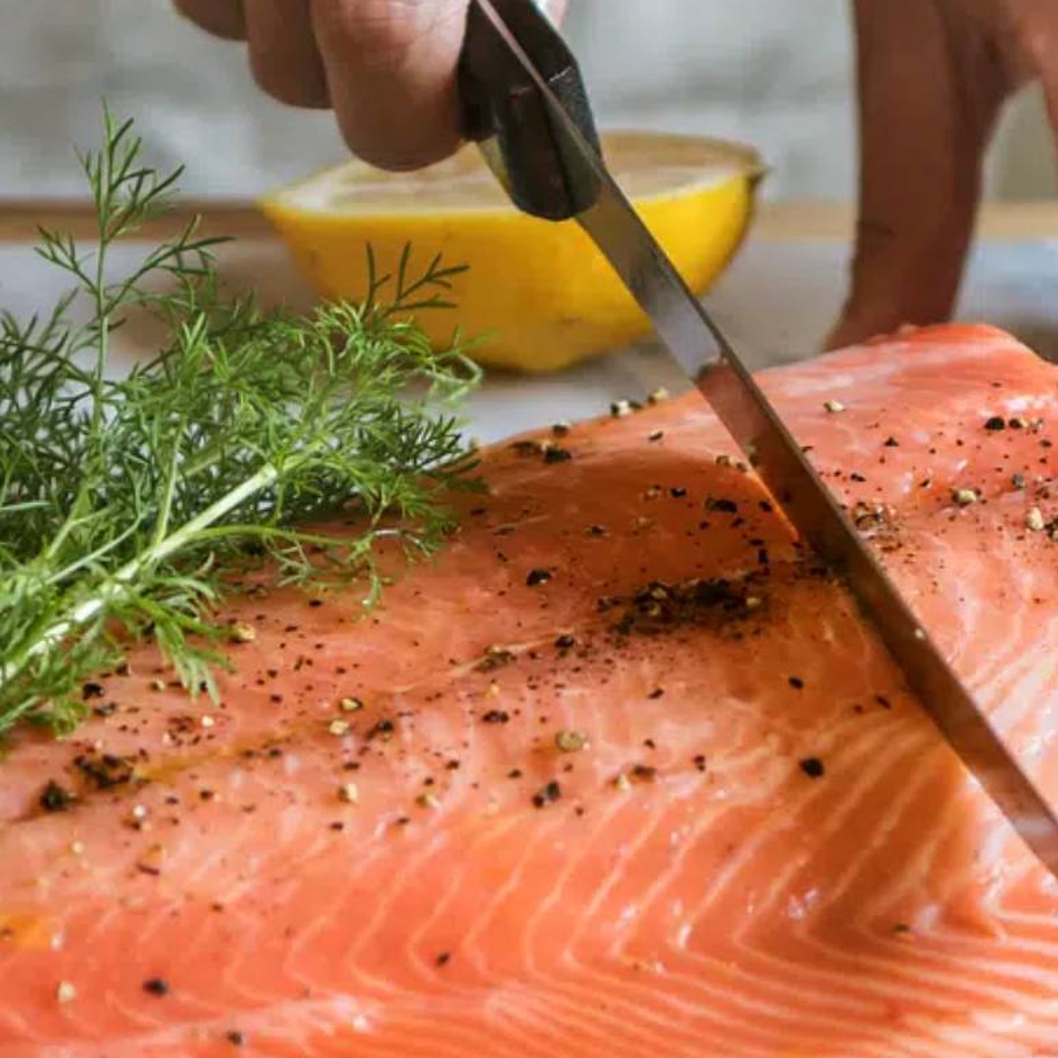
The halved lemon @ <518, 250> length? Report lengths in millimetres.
roughly 84 millimetres
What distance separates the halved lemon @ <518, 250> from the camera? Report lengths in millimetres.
roughly 568 millimetres
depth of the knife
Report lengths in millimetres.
roughly 484 millimetres
